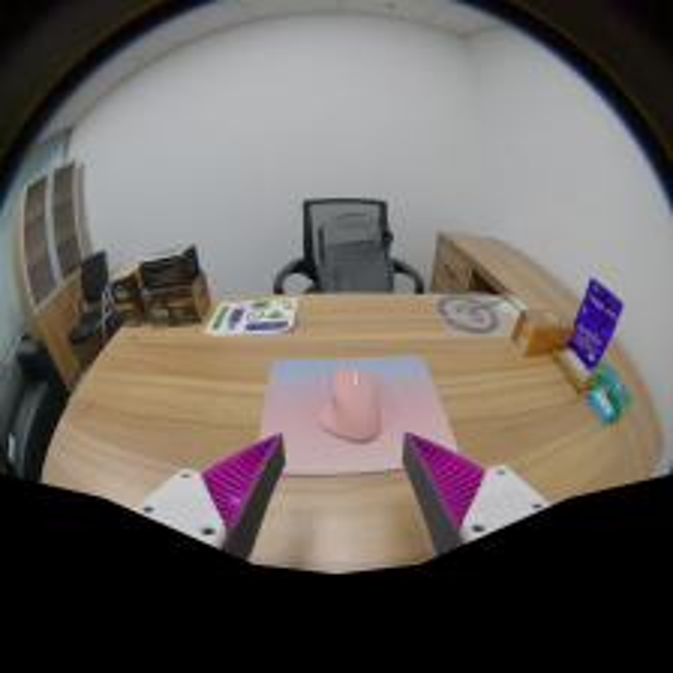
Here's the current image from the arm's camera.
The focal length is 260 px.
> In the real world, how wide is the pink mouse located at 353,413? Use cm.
6.2 cm
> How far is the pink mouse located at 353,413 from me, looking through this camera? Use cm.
31.9 cm
